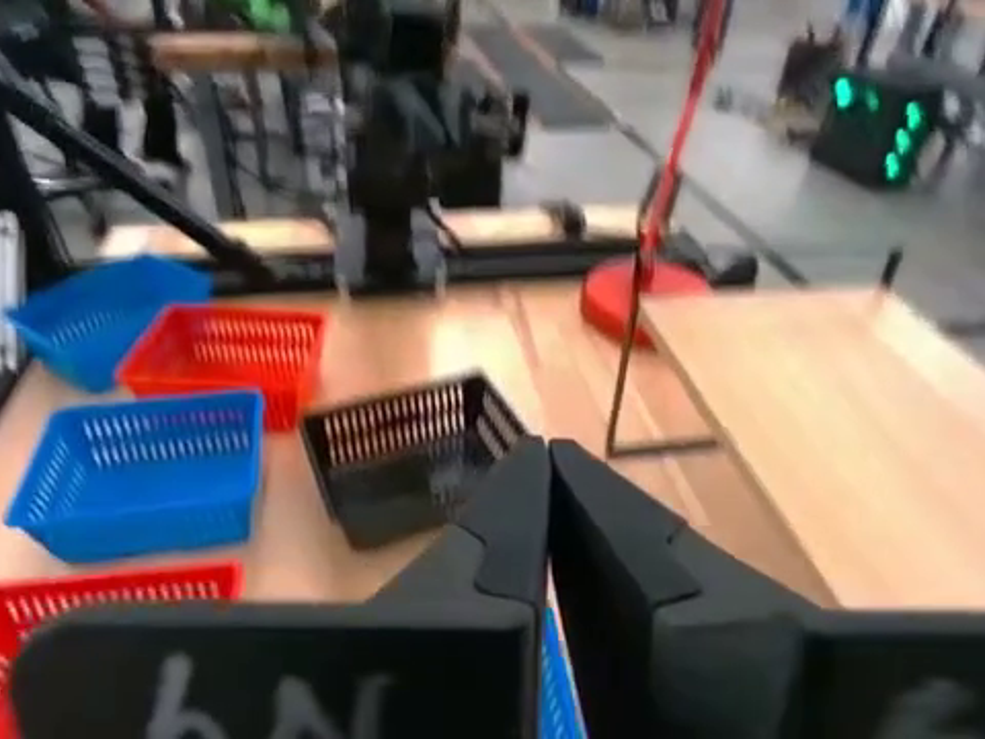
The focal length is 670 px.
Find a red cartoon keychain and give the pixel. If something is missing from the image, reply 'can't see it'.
can't see it
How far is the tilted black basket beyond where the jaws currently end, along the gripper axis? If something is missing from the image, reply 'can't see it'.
37.7 cm ahead.
